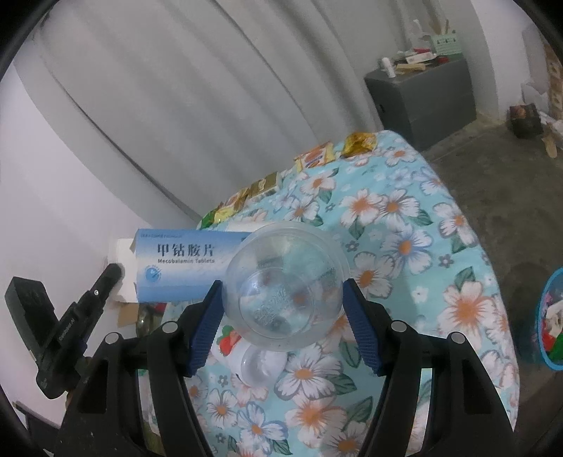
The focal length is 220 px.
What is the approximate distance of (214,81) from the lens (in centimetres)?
71.0

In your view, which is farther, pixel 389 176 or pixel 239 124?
pixel 239 124

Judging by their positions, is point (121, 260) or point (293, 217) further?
point (293, 217)

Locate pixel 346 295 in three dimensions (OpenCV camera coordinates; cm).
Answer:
(3.4, 3.4, 11.1)

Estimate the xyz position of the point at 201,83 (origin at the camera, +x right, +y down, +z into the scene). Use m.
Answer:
(-0.342, -0.620, 0.698)

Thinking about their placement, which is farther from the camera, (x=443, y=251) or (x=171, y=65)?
(x=171, y=65)

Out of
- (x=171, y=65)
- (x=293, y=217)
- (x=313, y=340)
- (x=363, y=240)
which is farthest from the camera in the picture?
(x=171, y=65)

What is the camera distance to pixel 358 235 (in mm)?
226

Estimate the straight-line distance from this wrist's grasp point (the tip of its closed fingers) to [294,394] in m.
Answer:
0.112

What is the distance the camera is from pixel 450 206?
18.2 centimetres

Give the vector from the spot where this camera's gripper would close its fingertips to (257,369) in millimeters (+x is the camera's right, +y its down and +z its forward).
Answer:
(-24, 81, 30)

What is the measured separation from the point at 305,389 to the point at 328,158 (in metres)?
0.334

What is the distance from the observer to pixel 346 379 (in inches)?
5.71

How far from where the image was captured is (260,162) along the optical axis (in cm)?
101.2

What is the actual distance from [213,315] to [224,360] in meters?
0.103

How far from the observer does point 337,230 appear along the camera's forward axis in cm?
24.5

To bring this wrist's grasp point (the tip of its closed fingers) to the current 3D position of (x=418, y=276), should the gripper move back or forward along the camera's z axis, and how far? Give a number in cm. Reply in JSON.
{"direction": "forward", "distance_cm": 3.4}

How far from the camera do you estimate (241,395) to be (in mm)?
179

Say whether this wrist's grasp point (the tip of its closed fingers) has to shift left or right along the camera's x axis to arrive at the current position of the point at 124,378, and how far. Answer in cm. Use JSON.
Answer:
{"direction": "left", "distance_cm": 6.1}

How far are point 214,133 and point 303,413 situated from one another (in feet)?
3.291

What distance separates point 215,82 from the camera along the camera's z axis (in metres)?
0.713

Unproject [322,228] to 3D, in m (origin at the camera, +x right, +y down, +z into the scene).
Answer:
(0.046, -0.005, 0.259)

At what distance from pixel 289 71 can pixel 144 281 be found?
94.5cm

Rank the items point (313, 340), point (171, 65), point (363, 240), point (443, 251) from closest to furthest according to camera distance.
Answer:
1. point (313, 340)
2. point (443, 251)
3. point (363, 240)
4. point (171, 65)

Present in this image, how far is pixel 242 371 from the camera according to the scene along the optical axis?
15.0cm

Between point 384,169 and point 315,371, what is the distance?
253 mm

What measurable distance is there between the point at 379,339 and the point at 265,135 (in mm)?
997
